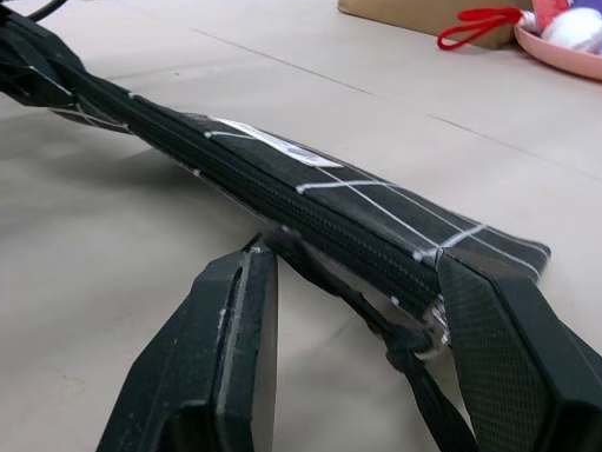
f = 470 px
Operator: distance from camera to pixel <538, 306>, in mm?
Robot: 70 mm
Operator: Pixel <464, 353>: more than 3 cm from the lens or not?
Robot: yes
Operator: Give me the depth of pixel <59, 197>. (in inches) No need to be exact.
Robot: 9 in
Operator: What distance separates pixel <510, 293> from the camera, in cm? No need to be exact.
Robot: 7 cm
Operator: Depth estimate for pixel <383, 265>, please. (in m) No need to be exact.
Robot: 0.12 m
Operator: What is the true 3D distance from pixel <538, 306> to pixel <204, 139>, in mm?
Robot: 124 mm
